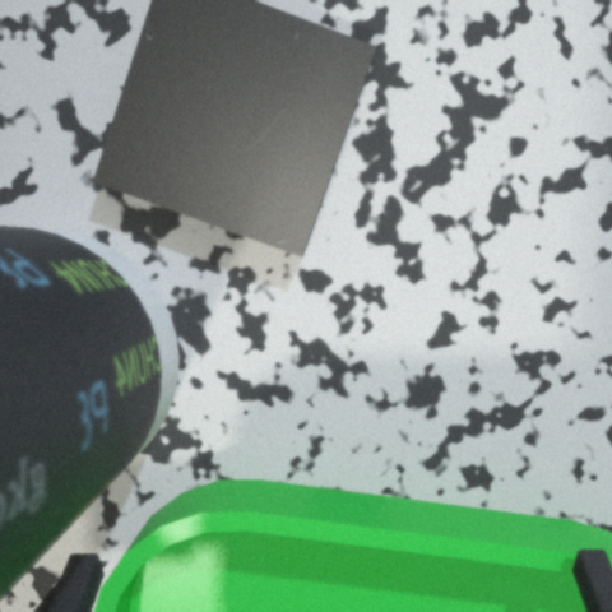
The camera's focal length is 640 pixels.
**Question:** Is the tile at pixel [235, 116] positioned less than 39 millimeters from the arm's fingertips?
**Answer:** No

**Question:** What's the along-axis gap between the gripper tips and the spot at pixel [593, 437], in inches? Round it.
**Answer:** 1 inch

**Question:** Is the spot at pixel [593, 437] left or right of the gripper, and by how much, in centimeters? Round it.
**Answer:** 6 centimeters right

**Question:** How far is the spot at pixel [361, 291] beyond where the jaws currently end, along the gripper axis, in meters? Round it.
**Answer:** 0.04 meters

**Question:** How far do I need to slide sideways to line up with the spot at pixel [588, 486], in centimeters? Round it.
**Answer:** 6 centimeters right

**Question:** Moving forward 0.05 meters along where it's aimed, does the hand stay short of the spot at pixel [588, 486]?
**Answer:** No

